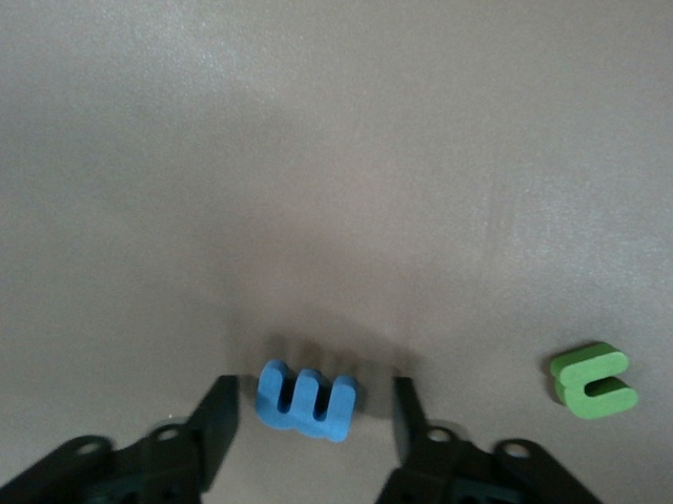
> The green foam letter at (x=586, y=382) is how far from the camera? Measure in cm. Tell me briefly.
Somewhere near 14.4 cm.
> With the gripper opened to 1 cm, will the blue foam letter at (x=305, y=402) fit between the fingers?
no
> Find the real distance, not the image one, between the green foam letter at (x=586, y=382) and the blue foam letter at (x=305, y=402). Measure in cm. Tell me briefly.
Straight line: 10.1 cm.
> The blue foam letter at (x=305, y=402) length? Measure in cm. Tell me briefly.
I'd say 3.5 cm.
